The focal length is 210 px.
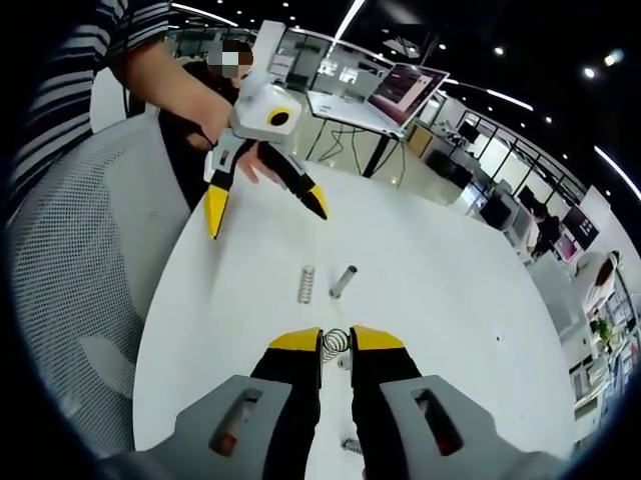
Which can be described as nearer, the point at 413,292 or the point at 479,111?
the point at 413,292

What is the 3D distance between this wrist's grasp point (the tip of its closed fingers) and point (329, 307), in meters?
0.133

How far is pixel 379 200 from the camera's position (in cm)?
51.2

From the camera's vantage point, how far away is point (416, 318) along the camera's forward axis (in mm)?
287

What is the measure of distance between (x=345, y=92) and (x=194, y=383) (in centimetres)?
552.6

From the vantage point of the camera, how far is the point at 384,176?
290.4 centimetres

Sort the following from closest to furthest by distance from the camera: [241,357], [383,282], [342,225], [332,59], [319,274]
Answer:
[241,357], [319,274], [383,282], [342,225], [332,59]

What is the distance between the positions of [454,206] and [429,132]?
2073mm

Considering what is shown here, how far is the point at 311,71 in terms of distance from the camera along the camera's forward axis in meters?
3.933

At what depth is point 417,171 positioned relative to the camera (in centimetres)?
380.1

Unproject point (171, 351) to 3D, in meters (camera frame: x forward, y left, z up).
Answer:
(0.145, 0.158, -0.116)

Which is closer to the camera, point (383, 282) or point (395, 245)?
point (383, 282)

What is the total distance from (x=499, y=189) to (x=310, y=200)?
5331mm

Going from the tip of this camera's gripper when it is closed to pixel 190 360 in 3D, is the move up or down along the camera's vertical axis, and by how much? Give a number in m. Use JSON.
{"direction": "down", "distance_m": 0.060}

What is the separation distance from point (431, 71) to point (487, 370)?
29.91 inches

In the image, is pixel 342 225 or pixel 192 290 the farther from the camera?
pixel 342 225

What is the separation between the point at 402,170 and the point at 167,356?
12.481ft

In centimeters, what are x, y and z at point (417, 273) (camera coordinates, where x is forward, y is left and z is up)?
(36.3, -16.2, -6.7)

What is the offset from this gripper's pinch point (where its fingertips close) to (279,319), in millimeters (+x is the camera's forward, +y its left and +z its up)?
(97, 60, -32)

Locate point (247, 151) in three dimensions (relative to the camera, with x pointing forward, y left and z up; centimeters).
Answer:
(26.7, 11.5, 12.1)

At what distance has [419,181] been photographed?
3.423 meters

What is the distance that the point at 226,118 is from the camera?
22.0 cm

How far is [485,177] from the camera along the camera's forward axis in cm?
410.6

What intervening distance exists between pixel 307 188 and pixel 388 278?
7.39 inches

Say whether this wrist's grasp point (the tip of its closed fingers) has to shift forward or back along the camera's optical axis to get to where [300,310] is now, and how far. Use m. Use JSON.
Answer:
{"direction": "forward", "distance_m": 0.115}

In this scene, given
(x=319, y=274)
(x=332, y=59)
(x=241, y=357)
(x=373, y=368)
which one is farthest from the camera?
(x=332, y=59)

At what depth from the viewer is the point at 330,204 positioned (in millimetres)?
422
